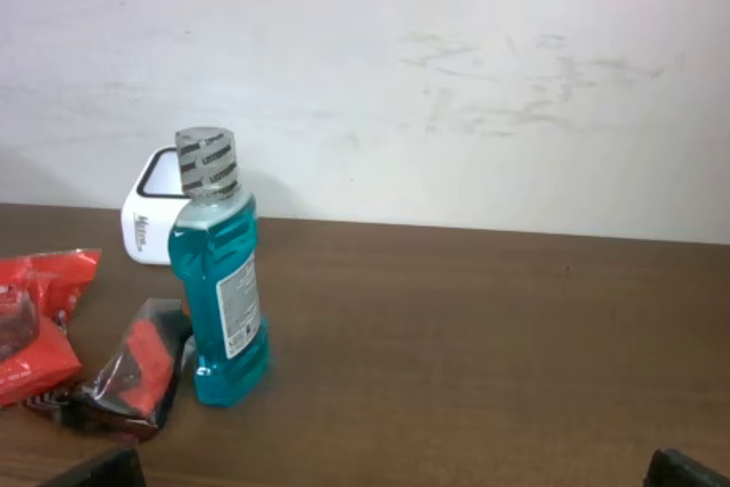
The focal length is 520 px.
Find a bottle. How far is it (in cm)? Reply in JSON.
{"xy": [213, 236], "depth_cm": 28.7}
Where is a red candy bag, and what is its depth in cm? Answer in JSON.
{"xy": [5, 355], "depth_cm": 32.6}
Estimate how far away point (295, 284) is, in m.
0.500
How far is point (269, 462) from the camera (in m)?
0.310
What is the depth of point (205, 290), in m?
0.301
